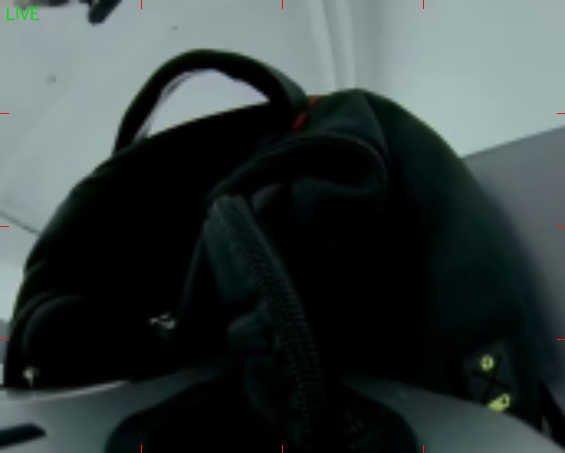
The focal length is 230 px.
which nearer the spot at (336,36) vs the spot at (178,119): The spot at (336,36)
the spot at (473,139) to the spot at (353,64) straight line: 1.0 m
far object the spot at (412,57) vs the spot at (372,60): The spot at (372,60)
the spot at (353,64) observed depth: 1.6 m
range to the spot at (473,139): 1.0 m
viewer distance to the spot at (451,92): 1.0 m
